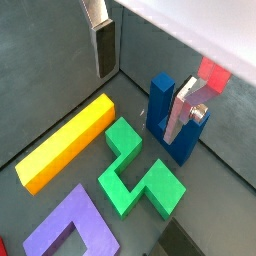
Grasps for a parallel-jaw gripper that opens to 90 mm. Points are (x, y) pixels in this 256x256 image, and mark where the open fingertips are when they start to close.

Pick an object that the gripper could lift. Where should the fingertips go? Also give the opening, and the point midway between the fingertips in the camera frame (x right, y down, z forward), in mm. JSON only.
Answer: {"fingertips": [[104, 208], [126, 183]], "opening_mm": 50, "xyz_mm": [-16, 88, 275]}

